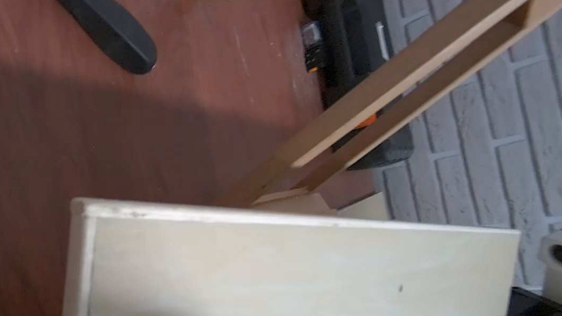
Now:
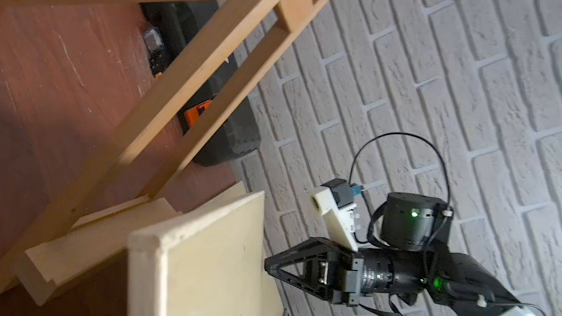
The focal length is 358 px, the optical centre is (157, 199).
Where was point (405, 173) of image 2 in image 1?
out of view
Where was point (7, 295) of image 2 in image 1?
hidden
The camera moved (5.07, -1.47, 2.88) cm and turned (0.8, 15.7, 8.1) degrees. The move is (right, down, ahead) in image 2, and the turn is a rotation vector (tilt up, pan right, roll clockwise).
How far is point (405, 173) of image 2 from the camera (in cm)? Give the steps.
In image 1: out of view, so can't triangulate
Depth by eye ≈ 72.7 cm
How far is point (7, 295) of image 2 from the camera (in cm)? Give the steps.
In image 1: hidden, so can't triangulate
Depth by eye ≈ 23.1 cm
